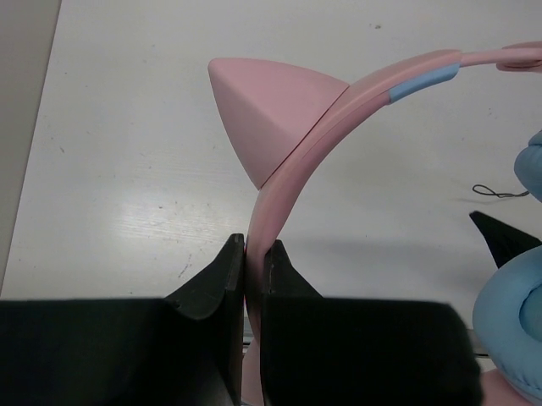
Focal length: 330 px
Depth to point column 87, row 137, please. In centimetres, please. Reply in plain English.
Point column 87, row 137 sits 53.8 cm from the camera.
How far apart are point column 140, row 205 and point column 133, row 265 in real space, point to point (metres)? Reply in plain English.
Taking depth into account, point column 140, row 205 and point column 133, row 265 are 0.094 m apart.
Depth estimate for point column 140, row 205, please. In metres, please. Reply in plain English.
The range from the camera to point column 140, row 205 is 0.530 m.
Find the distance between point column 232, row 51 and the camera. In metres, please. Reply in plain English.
The range from the camera to point column 232, row 51 is 0.594 m.
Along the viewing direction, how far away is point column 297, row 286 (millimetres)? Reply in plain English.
Point column 297, row 286 lies at roughly 86 mm from the camera.
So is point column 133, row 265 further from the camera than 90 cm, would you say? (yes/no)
no
